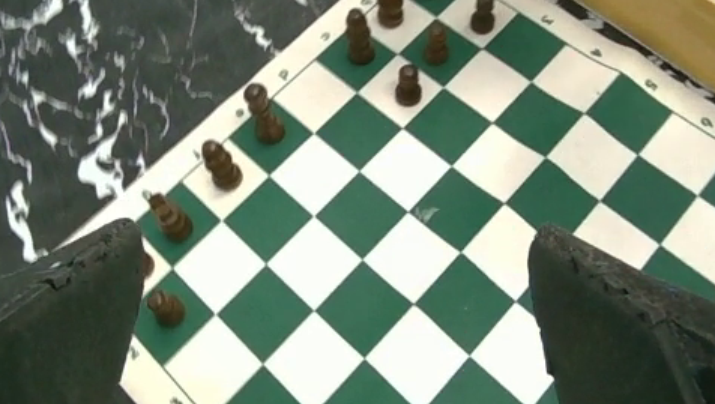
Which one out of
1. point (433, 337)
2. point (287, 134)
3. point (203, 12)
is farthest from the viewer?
point (203, 12)

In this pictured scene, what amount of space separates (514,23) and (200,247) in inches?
9.20

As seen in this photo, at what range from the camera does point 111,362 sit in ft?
0.424

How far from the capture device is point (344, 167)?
37.1 centimetres

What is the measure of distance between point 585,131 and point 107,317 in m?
0.308

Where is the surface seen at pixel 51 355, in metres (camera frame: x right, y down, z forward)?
(-0.048, 0.024, 0.102)

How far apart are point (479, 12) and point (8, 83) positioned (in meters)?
0.305

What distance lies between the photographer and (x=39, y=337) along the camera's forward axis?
0.098 meters

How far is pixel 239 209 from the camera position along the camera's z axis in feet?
1.200

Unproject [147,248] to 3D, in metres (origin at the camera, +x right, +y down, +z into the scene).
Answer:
(-0.116, 0.026, 0.361)

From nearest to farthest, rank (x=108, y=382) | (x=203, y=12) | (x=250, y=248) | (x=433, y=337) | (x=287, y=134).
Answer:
(x=108, y=382)
(x=433, y=337)
(x=250, y=248)
(x=287, y=134)
(x=203, y=12)

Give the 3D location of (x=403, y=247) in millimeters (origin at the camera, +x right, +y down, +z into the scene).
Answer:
(24, 24, 351)

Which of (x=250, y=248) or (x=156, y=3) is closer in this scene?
(x=250, y=248)

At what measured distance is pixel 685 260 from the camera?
0.338 meters

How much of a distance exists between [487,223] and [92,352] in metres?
0.262

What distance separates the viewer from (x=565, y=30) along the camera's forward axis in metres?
0.397

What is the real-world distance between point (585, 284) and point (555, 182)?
0.254m

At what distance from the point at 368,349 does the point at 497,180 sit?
0.379ft

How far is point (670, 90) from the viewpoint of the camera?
1.233 feet

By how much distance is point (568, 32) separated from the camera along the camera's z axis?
39.6 centimetres

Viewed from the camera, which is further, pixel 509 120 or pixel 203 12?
pixel 203 12

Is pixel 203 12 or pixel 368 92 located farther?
pixel 203 12

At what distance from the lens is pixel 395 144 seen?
1.230ft
